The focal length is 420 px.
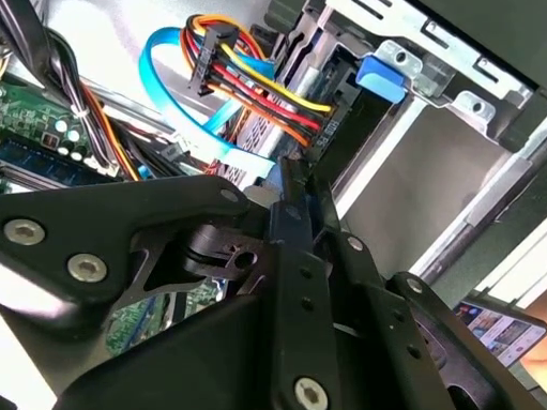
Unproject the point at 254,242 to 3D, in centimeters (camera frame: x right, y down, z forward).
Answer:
(-0.5, 1.0, 11.2)

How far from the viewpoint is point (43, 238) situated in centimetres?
7.2

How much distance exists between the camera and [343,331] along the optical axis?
93 millimetres

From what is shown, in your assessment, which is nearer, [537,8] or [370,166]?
[537,8]

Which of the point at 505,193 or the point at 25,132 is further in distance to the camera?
the point at 25,132

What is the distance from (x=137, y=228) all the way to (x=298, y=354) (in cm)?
4.1

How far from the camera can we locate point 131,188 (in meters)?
0.095

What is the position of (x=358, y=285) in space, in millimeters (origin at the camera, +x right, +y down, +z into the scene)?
(21, 20, 103)

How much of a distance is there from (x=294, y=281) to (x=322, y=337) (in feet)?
0.050

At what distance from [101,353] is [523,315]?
18.84 inches

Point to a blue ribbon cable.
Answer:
(151,79)

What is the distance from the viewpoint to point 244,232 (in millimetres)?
112

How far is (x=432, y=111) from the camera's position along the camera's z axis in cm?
25.0

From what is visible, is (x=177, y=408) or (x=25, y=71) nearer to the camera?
(x=177, y=408)

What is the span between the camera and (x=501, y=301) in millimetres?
432

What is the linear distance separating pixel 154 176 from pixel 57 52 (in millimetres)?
82

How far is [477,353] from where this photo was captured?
0.099m

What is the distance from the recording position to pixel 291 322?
7.6 centimetres
